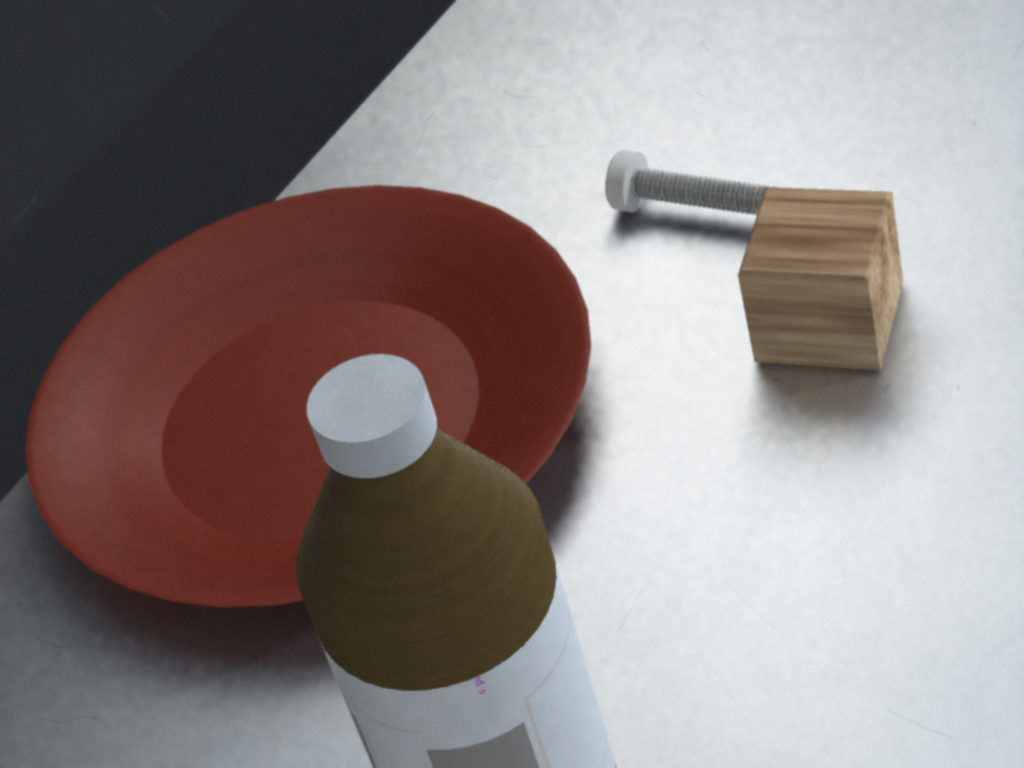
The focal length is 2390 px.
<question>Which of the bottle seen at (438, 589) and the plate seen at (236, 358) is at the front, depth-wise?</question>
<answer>bottle</answer>
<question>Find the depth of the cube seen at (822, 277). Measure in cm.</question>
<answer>79.3</answer>
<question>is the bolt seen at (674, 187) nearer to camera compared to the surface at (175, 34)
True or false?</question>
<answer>true</answer>
